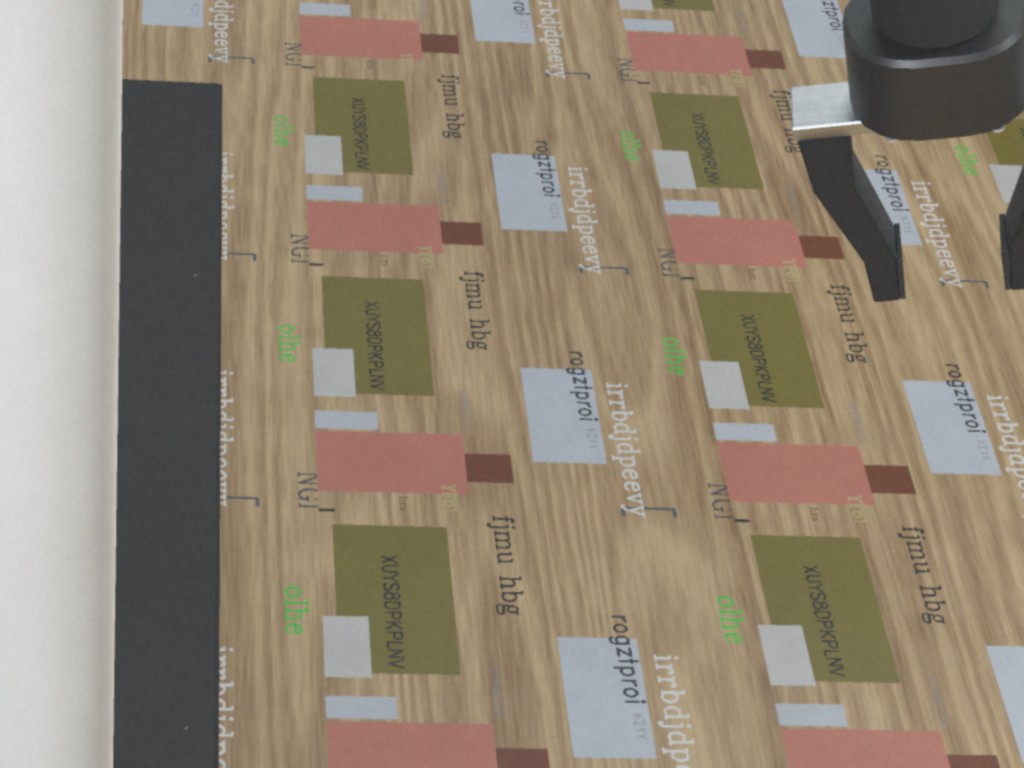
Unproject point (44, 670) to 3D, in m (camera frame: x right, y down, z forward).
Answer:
(-0.113, 0.069, 0.656)

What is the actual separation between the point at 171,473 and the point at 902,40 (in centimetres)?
44.2

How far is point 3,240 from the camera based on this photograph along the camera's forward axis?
0.58m

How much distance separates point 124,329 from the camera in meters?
1.25

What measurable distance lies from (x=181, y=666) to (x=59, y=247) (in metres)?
0.52

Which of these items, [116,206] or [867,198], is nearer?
[116,206]

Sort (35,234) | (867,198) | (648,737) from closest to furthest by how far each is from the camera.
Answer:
1. (35,234)
2. (867,198)
3. (648,737)

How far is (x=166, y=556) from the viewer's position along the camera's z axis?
1133mm

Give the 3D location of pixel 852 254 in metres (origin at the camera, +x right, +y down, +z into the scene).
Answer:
(0.329, -0.125, 2.622)

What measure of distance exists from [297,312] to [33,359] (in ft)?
6.10

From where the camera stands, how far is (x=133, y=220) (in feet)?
4.34

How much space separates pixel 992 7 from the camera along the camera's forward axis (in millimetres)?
858

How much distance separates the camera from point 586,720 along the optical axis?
2.08 m

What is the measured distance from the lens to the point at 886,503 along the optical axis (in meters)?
2.33

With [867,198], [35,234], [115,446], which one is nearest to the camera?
[35,234]

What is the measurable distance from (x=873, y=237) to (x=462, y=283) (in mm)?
1591

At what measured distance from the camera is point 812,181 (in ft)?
3.00

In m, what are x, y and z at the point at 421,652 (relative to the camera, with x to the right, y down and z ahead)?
(-0.071, 0.210, 2.119)

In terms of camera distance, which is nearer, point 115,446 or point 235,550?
point 115,446

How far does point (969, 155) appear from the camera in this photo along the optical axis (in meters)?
2.79

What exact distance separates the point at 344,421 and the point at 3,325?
5.730 ft

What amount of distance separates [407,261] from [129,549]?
4.643 ft

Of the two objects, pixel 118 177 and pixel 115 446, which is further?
pixel 115 446
